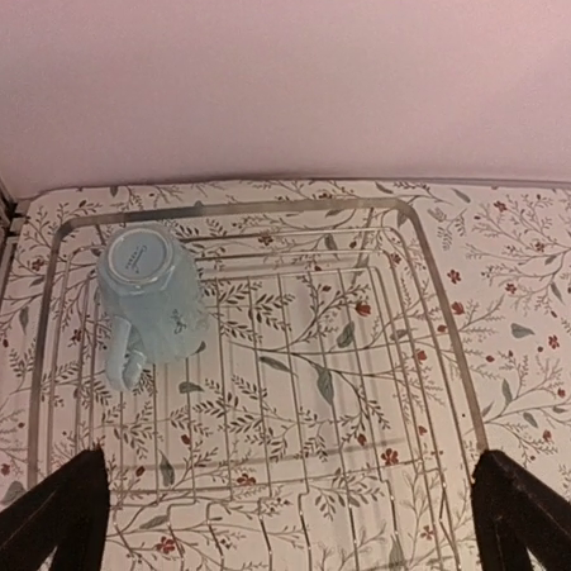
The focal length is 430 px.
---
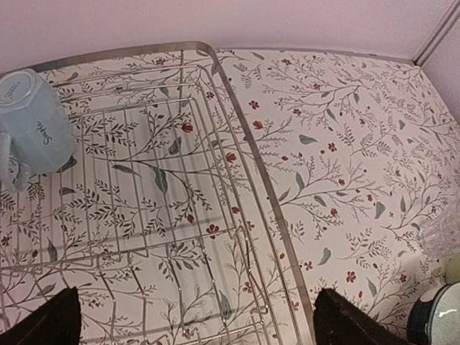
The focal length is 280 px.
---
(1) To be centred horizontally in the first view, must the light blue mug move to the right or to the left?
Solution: right
